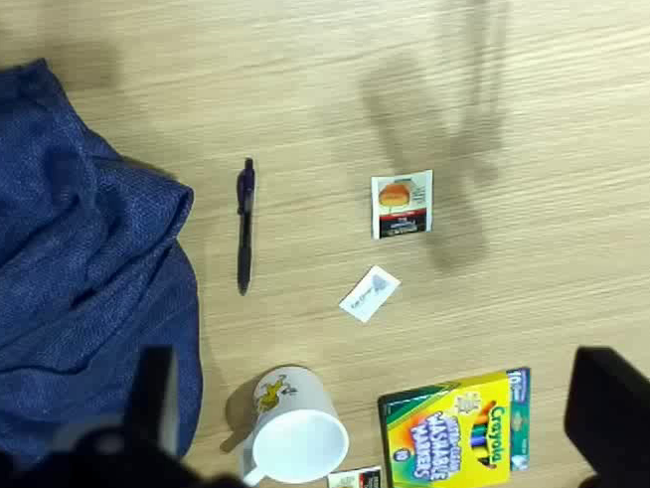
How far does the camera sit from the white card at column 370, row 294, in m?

approx. 0.752 metres

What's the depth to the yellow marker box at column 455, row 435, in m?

approx. 0.868 metres

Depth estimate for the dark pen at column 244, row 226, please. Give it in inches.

approx. 27.1 inches

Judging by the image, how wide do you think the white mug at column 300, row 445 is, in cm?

approx. 9.1 centimetres

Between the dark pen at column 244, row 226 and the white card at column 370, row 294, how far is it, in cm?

approx. 15.8 centimetres

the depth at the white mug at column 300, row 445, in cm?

approx. 74.4 centimetres

